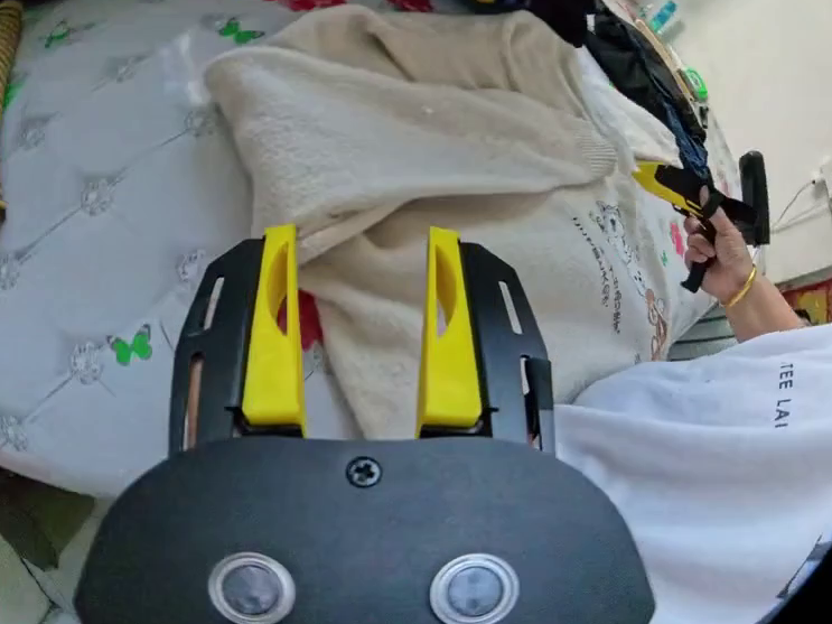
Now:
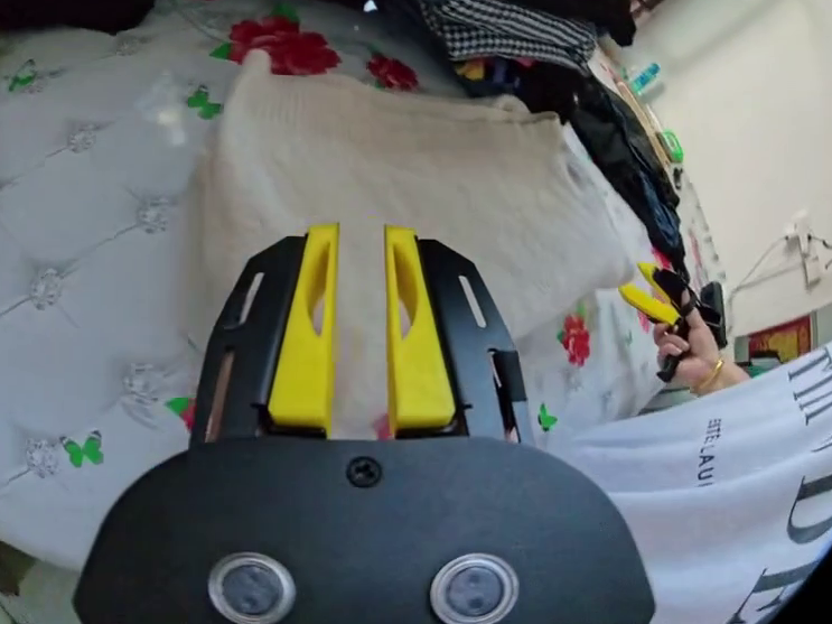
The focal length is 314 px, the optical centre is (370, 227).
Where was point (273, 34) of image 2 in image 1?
out of view
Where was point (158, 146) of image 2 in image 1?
[197, 68]
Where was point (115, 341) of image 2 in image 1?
[166, 234]
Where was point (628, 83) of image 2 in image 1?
[647, 21]
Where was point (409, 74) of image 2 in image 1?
[423, 0]
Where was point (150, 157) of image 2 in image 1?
[191, 78]
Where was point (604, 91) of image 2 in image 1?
[619, 22]
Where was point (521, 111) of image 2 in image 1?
[534, 34]
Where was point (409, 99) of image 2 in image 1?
[425, 16]
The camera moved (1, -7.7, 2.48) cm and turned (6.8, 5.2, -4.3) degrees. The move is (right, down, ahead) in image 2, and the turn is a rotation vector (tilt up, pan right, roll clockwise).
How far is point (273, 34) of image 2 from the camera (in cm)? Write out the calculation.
In image 1: out of view, so can't triangulate
Depth by eye ≈ 41.3 cm
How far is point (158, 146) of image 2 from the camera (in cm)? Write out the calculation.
In image 1: (197, 68)
Lens distortion: too large to triangulate
Depth by eye ≈ 28.5 cm
